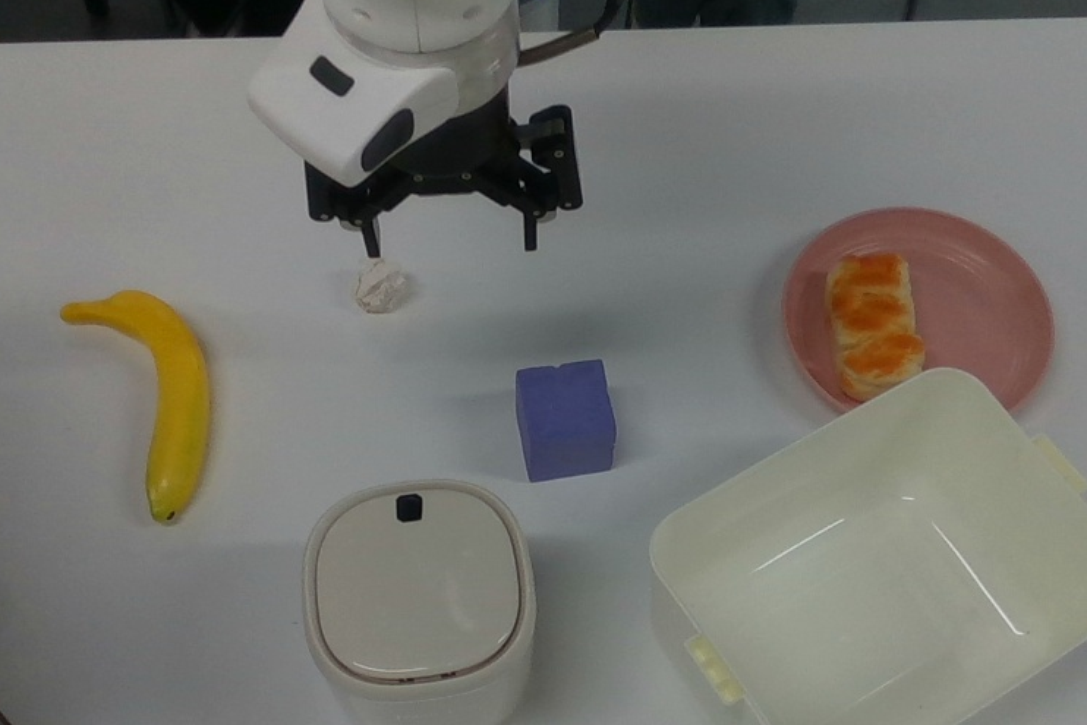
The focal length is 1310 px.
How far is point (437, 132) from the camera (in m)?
0.624
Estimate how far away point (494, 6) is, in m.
0.559
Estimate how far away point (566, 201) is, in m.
0.727
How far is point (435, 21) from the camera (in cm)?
54.7
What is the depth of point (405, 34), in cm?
55.1
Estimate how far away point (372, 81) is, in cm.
56.8
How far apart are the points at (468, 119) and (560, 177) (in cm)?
9.6
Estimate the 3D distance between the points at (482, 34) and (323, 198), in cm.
17.7
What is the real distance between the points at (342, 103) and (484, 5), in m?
0.075
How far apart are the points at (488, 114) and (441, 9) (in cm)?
9.1
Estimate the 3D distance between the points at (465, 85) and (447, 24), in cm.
4.1
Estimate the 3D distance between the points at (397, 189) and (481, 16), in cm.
15.7
